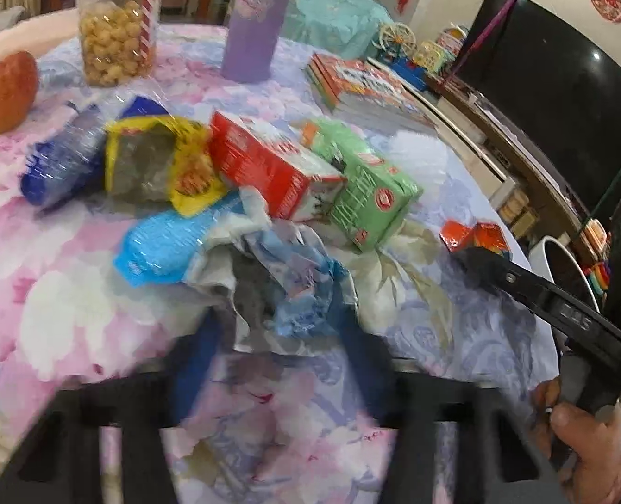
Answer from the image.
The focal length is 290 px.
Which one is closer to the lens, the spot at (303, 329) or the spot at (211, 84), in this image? the spot at (303, 329)
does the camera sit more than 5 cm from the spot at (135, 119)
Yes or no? yes
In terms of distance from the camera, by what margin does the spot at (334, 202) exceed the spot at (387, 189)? approx. 2.5 cm
